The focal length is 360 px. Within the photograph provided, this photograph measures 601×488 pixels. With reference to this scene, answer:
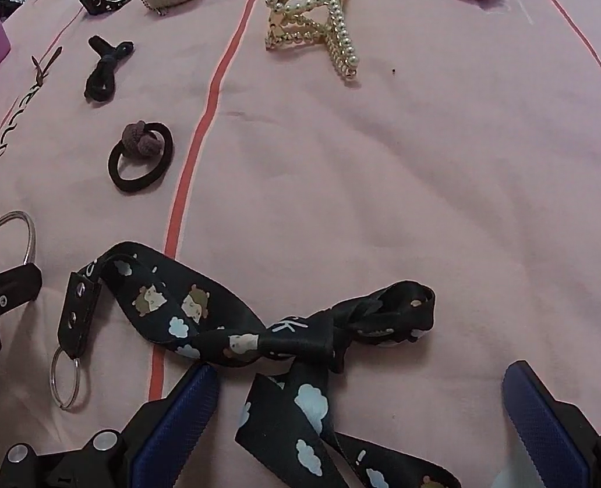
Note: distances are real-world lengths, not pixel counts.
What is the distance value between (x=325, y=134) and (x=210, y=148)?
0.054 metres

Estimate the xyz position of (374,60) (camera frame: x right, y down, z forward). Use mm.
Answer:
(36, -99, 171)

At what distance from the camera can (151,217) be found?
0.150 m

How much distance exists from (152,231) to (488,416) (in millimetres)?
148

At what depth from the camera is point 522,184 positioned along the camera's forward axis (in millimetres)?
128

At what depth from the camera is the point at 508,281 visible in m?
0.112

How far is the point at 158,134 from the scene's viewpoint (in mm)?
167

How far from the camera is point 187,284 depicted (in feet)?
0.426

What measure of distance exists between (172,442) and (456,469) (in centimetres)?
8.6

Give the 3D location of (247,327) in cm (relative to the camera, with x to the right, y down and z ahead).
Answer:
(-1.7, 2.5, 10.8)

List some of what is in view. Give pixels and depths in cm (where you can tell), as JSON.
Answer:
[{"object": "black patterned lanyard", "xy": [265, 338], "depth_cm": 9.7}, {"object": "bangle", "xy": [3, 242]}, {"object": "key ring", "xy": [66, 380]}]

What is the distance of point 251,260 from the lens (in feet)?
0.433

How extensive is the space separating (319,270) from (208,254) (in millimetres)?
44

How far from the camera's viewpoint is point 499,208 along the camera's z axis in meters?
0.125

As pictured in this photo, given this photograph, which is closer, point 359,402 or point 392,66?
point 359,402

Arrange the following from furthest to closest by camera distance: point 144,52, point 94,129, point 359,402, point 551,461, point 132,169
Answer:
point 144,52 > point 94,129 > point 132,169 > point 359,402 > point 551,461

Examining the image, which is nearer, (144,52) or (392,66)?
(392,66)

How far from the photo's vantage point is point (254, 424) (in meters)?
0.088
